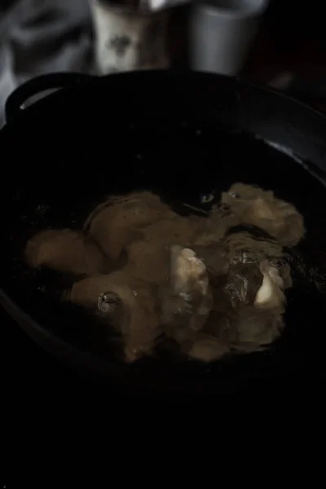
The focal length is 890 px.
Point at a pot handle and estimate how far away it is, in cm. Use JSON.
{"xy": [39, 88], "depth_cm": 80.2}
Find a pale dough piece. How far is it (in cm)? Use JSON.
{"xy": [266, 213], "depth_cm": 77.3}
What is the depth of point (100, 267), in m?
0.72
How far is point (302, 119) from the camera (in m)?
0.83
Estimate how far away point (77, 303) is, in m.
0.69
